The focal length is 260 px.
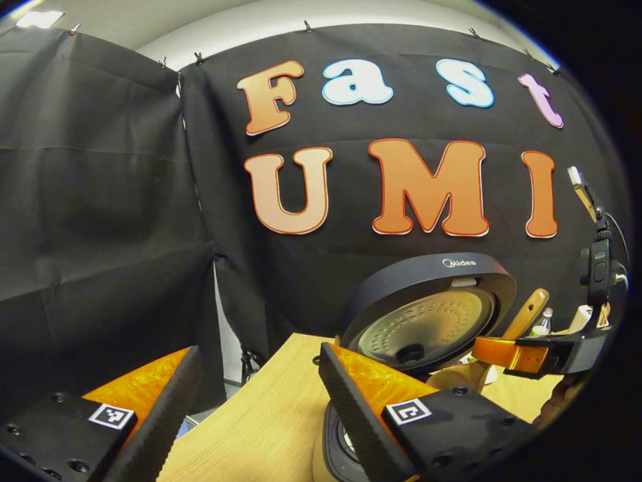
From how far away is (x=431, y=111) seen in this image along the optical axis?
59.5 cm

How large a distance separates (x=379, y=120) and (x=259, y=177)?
0.447 metres

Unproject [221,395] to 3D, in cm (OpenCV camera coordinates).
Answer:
(-45.5, 93.4, 101.0)

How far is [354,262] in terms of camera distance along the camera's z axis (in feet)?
2.511

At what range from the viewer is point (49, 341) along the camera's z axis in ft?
0.810

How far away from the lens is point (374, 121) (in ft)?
2.147

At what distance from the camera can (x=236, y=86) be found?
0.758 m

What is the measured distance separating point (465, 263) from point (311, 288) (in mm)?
676

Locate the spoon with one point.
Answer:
(527, 314)

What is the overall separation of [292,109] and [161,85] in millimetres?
567

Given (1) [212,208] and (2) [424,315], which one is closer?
(2) [424,315]

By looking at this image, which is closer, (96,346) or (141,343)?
(96,346)

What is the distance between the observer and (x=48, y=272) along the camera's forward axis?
28.0 centimetres

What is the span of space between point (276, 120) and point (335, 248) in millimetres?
515

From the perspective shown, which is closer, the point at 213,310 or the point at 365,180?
the point at 365,180

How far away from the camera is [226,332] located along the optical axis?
1.022 m

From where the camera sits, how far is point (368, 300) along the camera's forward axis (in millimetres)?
225

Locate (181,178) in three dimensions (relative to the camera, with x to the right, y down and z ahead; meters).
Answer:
(-0.492, -0.266, 0.777)
